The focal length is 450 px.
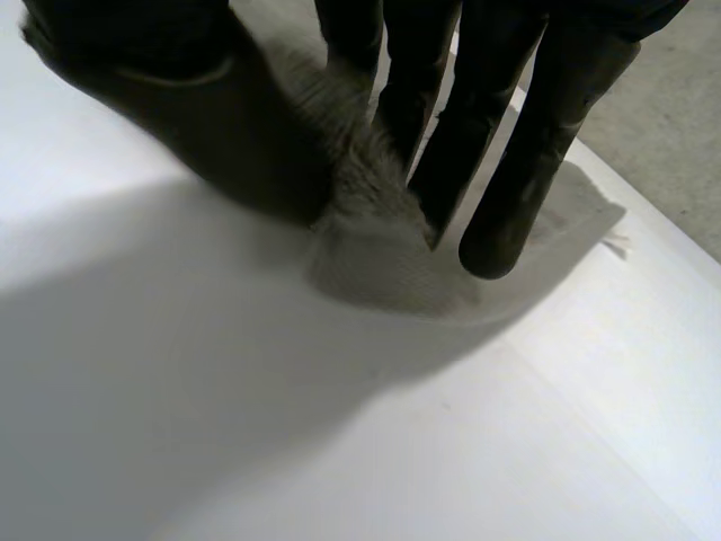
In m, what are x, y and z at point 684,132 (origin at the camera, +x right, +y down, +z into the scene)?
(0.411, -0.169, 0.551)

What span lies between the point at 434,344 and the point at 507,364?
3.4 centimetres

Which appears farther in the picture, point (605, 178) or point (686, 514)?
point (605, 178)

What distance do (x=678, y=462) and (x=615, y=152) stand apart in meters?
0.523

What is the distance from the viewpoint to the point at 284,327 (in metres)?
0.123

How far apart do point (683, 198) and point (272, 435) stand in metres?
0.658

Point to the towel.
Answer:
(371, 249)

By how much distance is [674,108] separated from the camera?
0.549m

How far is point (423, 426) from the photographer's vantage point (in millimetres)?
123

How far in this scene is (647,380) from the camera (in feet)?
0.716

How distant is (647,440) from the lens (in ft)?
0.601

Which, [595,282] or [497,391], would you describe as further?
[595,282]

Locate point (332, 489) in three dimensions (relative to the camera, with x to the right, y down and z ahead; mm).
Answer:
(-5, 51, 101)

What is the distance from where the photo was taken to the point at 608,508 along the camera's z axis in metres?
0.144

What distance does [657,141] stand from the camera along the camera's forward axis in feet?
1.865

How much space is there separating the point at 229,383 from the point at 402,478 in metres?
0.049

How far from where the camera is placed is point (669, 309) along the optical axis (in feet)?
1.023

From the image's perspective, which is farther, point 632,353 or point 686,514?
point 632,353
